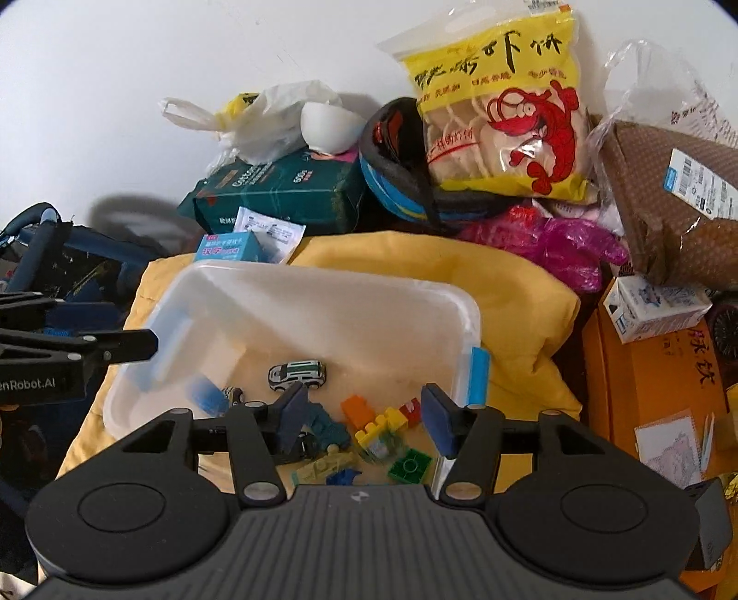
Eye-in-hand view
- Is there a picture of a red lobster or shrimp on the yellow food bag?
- Yes, a red cartoon one is printed on the bag.
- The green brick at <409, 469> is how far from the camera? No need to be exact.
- Estimated at 28 centimeters.
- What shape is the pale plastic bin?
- It is a rectangle with rounded corners.
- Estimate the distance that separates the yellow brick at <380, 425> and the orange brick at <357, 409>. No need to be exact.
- I get 3 centimeters.
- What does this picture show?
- A black robot gripper is in front of a pale plastic bin holding toy bricks and a toy car, with a yellow cloth, bags and boxes around it.
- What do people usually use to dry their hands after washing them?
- A towel
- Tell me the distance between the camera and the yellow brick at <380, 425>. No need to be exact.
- It's 30 centimeters away.
